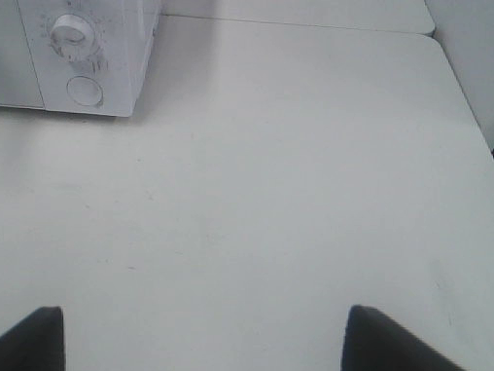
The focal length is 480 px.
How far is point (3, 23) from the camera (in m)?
0.444
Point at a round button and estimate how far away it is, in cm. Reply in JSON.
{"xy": [84, 90], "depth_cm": 49.3}
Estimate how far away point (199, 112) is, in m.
0.553
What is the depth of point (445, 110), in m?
0.579
